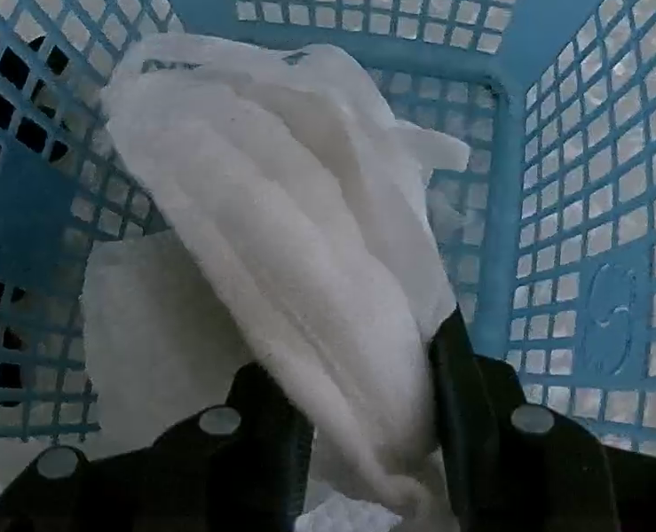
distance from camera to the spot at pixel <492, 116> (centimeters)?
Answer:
20.7
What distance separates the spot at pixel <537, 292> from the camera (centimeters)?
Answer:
17.4
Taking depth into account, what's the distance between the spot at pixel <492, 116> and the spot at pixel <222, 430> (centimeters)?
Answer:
17.7
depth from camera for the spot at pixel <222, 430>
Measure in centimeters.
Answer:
7.4
